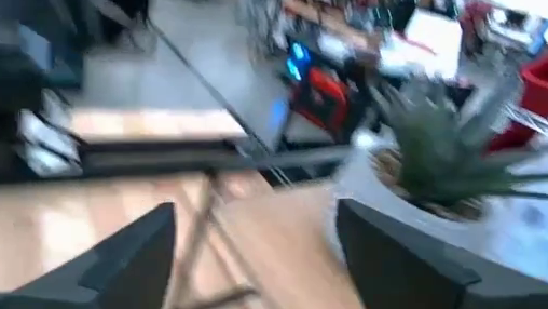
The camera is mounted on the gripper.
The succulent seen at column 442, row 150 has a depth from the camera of 0.18 meters.
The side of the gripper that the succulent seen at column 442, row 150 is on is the right.
